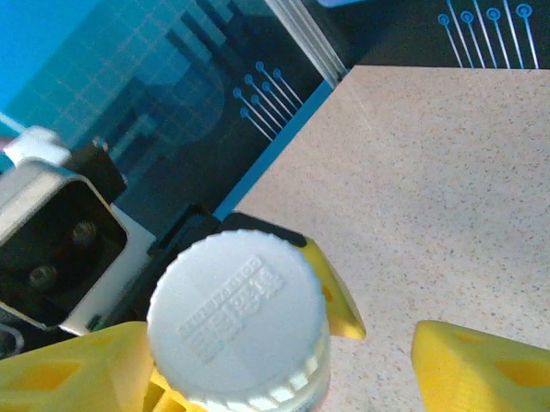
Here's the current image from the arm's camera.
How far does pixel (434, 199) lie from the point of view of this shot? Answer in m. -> ~0.45 m
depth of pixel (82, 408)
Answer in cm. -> ~6 cm
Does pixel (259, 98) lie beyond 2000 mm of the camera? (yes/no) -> no
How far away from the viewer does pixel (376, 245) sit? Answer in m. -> ~0.47 m
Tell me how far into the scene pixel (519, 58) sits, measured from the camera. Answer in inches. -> ~18 in
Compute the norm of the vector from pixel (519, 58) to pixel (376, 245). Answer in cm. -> ~31 cm
